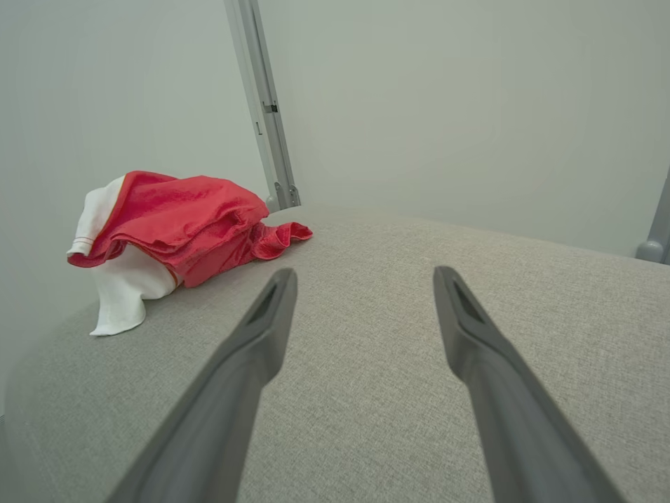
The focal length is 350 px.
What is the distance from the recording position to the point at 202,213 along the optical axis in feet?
1.28

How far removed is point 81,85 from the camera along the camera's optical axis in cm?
66.4

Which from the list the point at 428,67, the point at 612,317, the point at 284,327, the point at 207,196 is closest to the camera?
the point at 284,327

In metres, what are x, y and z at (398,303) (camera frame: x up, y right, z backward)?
(-0.050, 0.061, -0.329)

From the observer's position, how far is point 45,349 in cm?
38.9

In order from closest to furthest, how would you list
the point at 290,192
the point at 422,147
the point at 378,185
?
the point at 422,147 < the point at 378,185 < the point at 290,192

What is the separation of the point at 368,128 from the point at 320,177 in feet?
0.83

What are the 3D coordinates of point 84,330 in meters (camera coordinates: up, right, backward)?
(-0.089, -0.281, -0.399)

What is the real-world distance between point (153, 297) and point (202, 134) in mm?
588

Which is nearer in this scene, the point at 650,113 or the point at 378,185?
the point at 650,113

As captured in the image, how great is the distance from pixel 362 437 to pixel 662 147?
0.67 metres

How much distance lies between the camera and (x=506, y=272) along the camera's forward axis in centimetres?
34.9

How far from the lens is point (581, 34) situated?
539 mm

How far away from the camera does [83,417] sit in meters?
0.30

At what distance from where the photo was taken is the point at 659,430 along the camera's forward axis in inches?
7.41

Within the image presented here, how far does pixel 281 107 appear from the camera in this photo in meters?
1.06

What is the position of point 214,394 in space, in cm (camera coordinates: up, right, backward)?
(-2.8, -2.4, -6.9)

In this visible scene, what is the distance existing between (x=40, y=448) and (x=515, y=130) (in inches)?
32.28

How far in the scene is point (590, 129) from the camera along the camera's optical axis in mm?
587

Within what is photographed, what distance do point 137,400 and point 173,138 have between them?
679mm

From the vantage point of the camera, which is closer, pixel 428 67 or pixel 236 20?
pixel 428 67

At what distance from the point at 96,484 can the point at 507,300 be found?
355 millimetres

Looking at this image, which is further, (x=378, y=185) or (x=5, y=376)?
(x=378, y=185)
